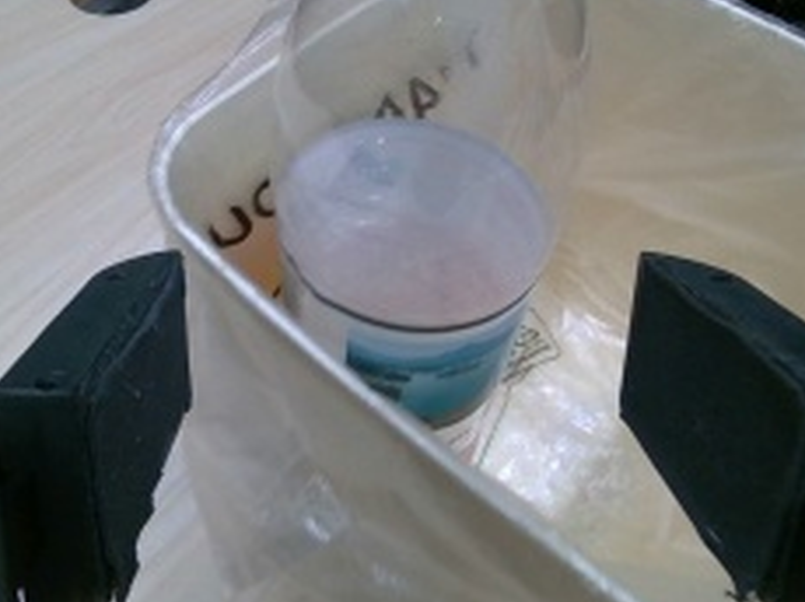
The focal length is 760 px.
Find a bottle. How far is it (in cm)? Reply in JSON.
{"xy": [432, 61], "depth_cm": 12.1}
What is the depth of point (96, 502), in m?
0.07
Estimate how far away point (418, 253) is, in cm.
14.3
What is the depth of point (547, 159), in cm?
14.2
